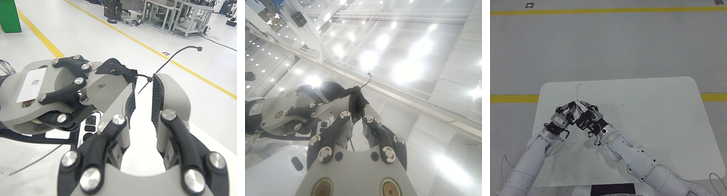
1. Is the point at (98, 43) in excess of 1.2 m from the lens? Reply YES or NO.
YES
2. Is the point at (44, 72) in excess of 0.1 m from the lens? Reply YES or NO.
YES
3. Is the point at (1, 30) in excess of 1 m from the lens? Reply YES or NO.
YES
4. Is the point at (224, 17) in excess of 3.8 m from the lens? Reply YES or NO.
YES
5. Is the point at (231, 2) in excess of 2 m from the lens? Reply YES or NO.
YES
6. Is the point at (31, 83) in excess of 0.08 m from the lens? Reply YES or NO.
YES
